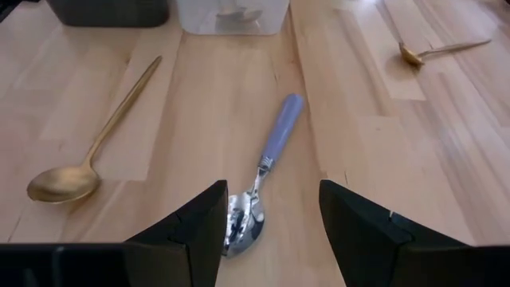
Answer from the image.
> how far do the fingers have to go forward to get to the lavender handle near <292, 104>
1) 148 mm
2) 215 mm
1) 148 mm
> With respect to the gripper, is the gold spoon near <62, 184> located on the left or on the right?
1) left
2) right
1) left
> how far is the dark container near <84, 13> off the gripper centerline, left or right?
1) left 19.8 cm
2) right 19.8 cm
1) left 19.8 cm
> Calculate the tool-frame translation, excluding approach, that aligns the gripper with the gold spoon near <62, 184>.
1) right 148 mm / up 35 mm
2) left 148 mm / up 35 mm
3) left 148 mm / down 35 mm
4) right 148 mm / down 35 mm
3) left 148 mm / down 35 mm
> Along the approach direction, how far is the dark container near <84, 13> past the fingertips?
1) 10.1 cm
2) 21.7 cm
2) 21.7 cm
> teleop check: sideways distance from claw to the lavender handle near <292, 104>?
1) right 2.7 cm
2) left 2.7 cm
1) right 2.7 cm
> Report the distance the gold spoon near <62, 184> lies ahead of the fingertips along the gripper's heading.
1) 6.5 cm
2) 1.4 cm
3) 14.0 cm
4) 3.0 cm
1) 6.5 cm
